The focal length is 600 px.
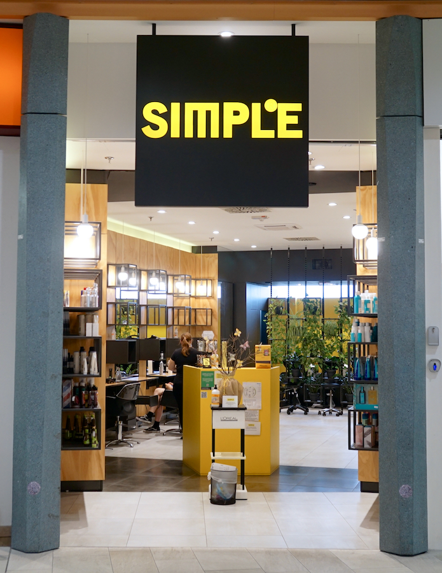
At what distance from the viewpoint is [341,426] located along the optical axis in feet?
35.0

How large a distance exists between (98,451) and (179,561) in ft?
7.45

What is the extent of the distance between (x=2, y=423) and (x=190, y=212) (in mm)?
6527

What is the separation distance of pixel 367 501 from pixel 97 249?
367cm

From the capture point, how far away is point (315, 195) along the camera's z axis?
30.0 feet

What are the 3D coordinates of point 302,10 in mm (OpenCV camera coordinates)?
(612, -2074, 4551)

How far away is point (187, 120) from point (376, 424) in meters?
3.39

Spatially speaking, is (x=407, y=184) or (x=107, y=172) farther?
(x=107, y=172)

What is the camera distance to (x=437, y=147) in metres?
4.71

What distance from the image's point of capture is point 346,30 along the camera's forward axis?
534 cm

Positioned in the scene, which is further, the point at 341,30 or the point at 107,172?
the point at 107,172

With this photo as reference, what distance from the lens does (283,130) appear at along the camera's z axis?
4324mm

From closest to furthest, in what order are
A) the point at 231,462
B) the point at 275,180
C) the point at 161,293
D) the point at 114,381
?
the point at 275,180
the point at 231,462
the point at 114,381
the point at 161,293

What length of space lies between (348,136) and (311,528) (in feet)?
11.6

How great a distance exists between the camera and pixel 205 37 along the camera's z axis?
4.39 metres

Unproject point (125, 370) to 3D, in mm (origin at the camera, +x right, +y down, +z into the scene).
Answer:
(-1683, 1487, 10672)

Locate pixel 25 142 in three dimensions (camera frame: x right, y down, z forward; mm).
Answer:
(-1467, -1074, 4531)

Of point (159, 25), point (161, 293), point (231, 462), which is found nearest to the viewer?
point (159, 25)

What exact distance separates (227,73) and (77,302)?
302 centimetres

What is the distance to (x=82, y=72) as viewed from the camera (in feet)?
18.4

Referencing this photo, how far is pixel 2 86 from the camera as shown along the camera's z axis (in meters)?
4.73

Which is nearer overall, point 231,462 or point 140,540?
point 140,540

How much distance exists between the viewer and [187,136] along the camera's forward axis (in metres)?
4.32
